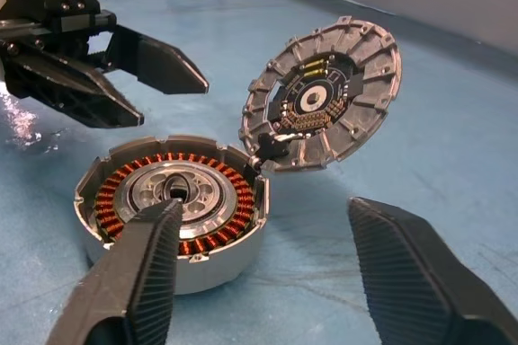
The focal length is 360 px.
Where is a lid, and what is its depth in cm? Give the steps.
Location: (318, 101)
Opposite edges: (258, 160), (387, 31)
Apparent size = sqrt((387 - 258)**2 + (160 - 31)**2) = 182 px
Real size ~ 9.0 cm
Depth = focal length * real size / apparent size = 360 * 9.0 / 182 = 17.8 cm
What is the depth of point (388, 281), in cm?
7.9
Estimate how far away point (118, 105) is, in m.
0.17
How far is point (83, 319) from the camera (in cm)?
6.0
